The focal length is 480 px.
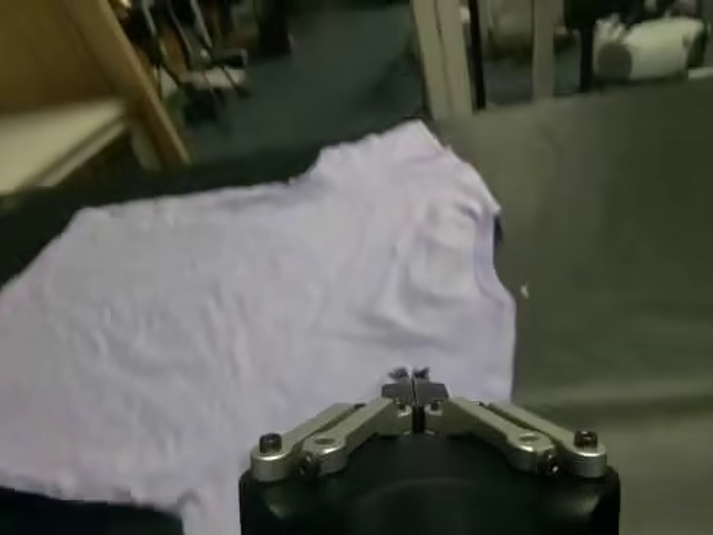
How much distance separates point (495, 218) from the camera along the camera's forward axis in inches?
18.10

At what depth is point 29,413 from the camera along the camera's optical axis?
401mm

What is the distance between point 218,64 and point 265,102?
0.879 metres

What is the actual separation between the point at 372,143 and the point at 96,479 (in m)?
0.496

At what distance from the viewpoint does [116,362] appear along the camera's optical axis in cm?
42.2

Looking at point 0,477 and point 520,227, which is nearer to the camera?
point 0,477

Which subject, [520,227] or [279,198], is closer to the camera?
[520,227]

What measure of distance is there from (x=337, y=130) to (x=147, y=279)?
8.679 ft

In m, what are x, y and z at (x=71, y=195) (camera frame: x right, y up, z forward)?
(-0.449, 0.114, 0.786)

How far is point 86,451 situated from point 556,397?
331 millimetres

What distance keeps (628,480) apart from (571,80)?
2.941m

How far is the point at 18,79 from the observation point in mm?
1579

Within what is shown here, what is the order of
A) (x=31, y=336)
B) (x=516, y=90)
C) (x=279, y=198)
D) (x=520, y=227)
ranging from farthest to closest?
(x=516, y=90)
(x=279, y=198)
(x=31, y=336)
(x=520, y=227)

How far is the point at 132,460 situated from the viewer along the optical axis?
33.7cm

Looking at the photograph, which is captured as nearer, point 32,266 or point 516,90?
point 32,266

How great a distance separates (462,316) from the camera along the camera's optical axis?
36.6 cm

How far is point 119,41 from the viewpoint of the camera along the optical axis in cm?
115.1

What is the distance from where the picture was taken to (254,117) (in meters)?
3.591

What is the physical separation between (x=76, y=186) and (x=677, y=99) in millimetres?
890

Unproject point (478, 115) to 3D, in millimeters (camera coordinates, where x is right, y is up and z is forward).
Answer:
(170, 210, 655)

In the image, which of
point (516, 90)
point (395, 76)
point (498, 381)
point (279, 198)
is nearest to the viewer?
point (498, 381)

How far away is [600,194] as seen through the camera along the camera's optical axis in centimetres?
45.0

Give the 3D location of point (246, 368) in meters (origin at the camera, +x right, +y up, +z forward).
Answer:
(-0.086, -0.079, 0.379)
